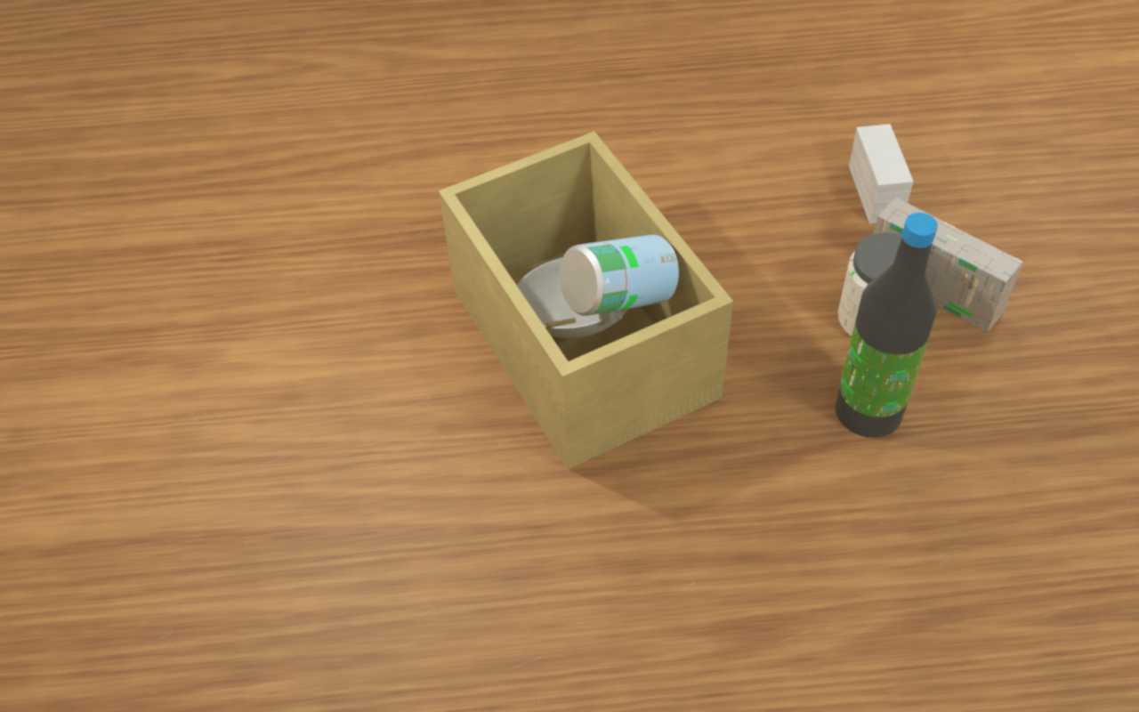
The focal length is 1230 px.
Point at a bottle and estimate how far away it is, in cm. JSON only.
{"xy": [890, 336], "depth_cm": 122.9}
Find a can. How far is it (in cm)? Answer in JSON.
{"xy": [618, 274], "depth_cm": 125.7}
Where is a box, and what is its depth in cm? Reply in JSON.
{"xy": [961, 269], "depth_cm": 141.5}
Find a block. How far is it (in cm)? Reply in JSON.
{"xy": [878, 169], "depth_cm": 153.1}
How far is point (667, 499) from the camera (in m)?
1.324
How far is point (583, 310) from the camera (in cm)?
127.3
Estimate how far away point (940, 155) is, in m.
1.641
